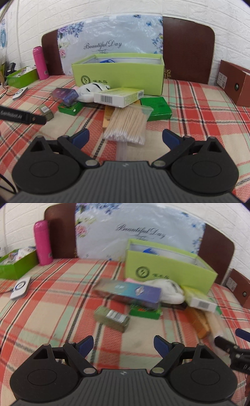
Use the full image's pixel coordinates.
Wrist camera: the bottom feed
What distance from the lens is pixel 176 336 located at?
20.4 cm

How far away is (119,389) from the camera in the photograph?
1.85 inches

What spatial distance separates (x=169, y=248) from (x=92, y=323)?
37.3cm

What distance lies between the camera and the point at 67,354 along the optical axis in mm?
75

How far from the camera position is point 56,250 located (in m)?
0.398

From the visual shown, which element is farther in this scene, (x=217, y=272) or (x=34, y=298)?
(x=217, y=272)

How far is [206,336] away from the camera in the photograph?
0.679 feet

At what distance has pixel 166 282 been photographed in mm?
247

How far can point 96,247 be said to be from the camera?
392 mm

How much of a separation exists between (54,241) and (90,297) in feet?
1.174

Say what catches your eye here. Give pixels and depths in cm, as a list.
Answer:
- olive box (111, 316): 19.6 cm
- plaid counter (46, 321): 19.3 cm

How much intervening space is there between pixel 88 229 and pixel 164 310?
37.6cm

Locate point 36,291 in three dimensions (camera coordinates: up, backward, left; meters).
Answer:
(0.047, -0.248, 0.236)

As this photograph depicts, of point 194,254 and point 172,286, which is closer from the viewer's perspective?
point 172,286

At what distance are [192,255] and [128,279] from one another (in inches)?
11.85

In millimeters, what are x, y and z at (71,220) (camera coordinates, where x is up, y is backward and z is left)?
(331, -309, 192)

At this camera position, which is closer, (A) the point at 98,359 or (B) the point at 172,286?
(A) the point at 98,359

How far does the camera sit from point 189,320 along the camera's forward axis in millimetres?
235
